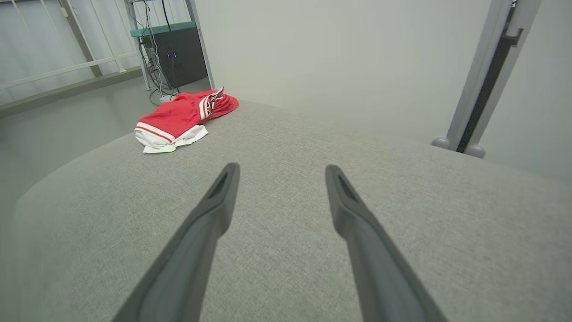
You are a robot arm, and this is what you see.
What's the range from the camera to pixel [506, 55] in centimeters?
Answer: 42.0 centimeters
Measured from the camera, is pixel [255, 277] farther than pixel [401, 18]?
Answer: no
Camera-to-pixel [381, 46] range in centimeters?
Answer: 54.9 centimeters
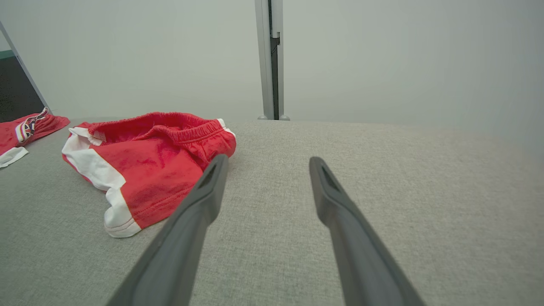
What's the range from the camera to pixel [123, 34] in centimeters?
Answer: 65.7 centimeters
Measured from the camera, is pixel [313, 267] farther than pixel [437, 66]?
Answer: no
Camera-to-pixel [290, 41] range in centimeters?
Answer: 59.2 centimeters
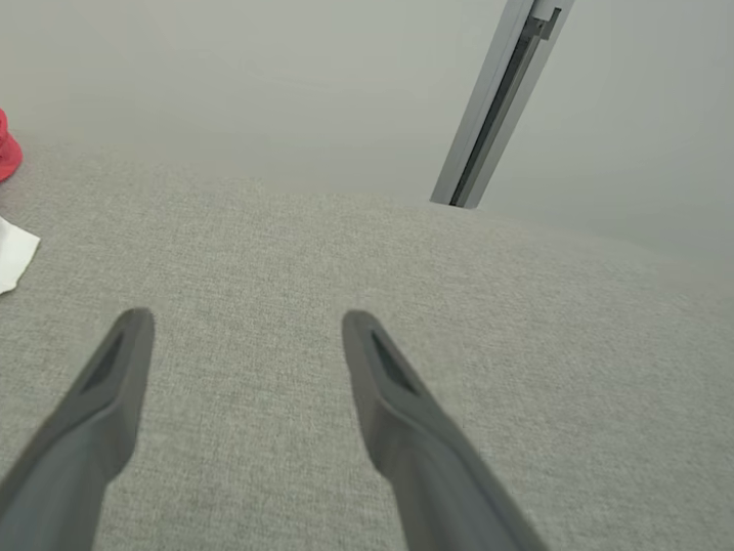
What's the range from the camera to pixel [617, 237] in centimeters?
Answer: 79.5 centimeters
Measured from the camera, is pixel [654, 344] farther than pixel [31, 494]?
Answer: yes
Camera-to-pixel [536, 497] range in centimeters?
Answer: 19.5 centimeters
